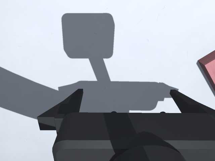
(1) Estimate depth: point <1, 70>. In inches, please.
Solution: 7.4
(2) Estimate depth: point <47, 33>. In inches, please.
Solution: 6.5
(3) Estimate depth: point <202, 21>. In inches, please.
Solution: 6.2
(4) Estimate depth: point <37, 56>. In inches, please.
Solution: 7.0
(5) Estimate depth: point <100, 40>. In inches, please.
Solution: 6.6
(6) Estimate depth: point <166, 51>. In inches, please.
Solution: 6.8
